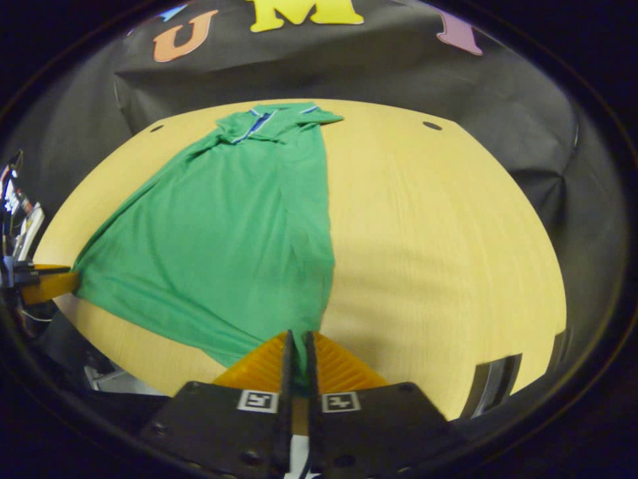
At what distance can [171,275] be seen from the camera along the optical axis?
165 mm

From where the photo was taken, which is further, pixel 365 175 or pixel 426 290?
pixel 365 175

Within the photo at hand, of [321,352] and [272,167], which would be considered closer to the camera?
[321,352]

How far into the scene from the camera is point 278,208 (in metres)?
0.22

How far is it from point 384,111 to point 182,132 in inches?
20.76

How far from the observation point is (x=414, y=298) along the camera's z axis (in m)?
0.16

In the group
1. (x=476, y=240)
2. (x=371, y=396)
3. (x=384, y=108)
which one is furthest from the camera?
(x=384, y=108)

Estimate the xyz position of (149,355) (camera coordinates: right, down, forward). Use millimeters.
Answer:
(-147, 116, 114)

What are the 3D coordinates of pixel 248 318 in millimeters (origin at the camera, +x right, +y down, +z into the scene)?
(-54, 70, 149)

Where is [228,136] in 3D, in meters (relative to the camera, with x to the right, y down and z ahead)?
(-0.153, -0.208, 0.308)

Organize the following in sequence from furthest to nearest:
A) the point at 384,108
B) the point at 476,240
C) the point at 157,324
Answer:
1. the point at 384,108
2. the point at 476,240
3. the point at 157,324

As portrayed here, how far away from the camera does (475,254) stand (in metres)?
0.19

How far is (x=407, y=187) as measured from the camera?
25.1cm

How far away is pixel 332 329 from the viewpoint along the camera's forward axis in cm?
14.8

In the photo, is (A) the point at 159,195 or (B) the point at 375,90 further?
(B) the point at 375,90

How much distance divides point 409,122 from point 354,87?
9.85 inches

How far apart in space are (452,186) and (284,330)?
0.992 feet

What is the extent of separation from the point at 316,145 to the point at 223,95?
1.984ft

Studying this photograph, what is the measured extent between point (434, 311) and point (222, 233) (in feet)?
0.71

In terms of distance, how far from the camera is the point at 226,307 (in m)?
0.15

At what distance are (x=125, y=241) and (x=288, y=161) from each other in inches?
9.86

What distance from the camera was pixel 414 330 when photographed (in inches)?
5.74

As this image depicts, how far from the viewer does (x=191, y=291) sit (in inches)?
6.23
